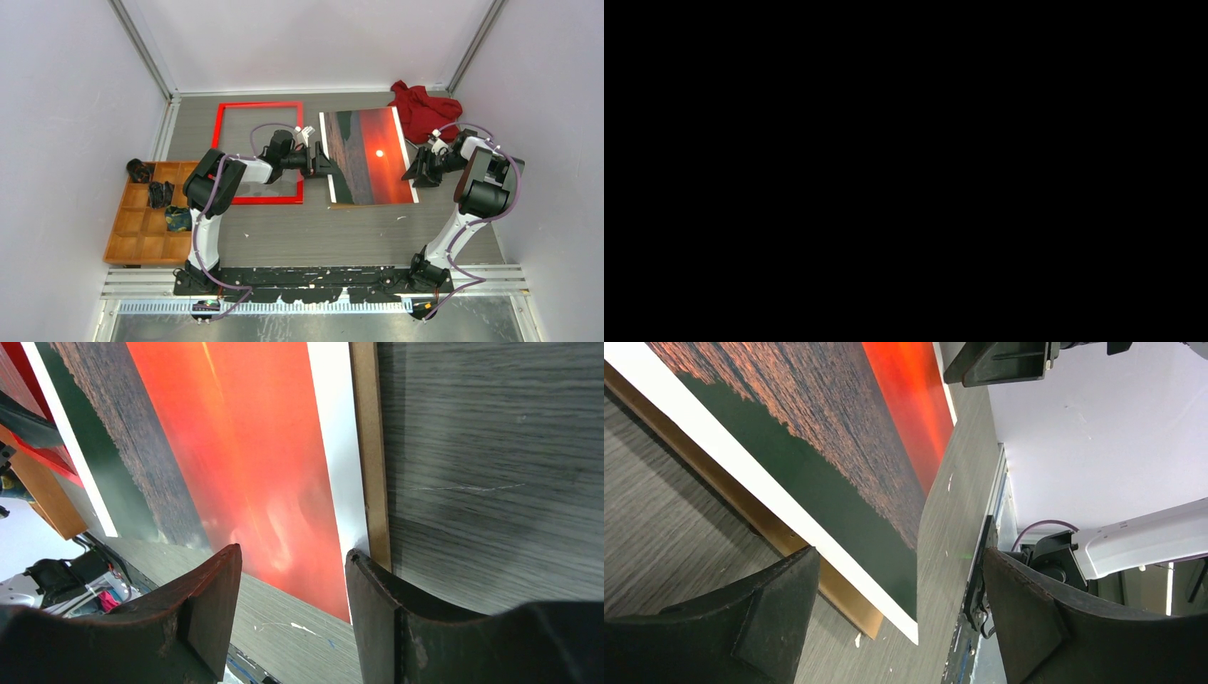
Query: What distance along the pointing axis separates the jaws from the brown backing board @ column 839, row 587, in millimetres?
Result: 10 mm
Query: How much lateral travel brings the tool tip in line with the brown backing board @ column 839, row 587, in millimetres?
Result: Left by 41 mm
